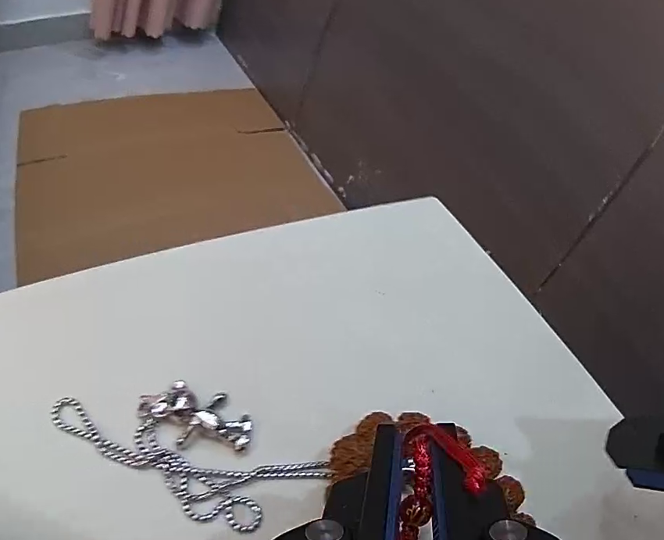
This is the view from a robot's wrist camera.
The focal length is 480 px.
Which is nearest the camera out of the spot at pixel (x=629, y=84) and the spot at pixel (x=507, y=309)? the spot at pixel (x=507, y=309)
depth of the spot at pixel (x=423, y=288)
Answer in cm. Spell it out. twenty-seven centimetres
Checking: how far is the spot at pixel (x=629, y=84) from the spot at pixel (x=507, y=309)? Answer in cm. Spell it out. forty-three centimetres
From the camera, how far is the spot at pixel (x=46, y=420)? Answer in cm. Spell it out. sixteen centimetres
depth from camera for the spot at pixel (x=426, y=182)
Answer in cm. Spell it out. eighty-three centimetres
Need depth of the spot at pixel (x=556, y=16) from the camera. Answer in cm. Spell it out. fifty-five centimetres
